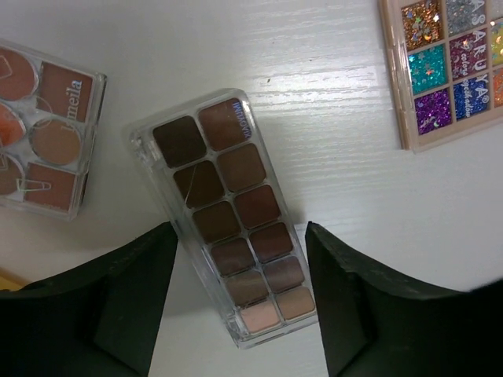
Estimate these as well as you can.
**Measure how far the glitter palette at pixel (449, 66) is from the gripper's fingertips. Give it in inches. Answer in JSON.**
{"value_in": 4.8}

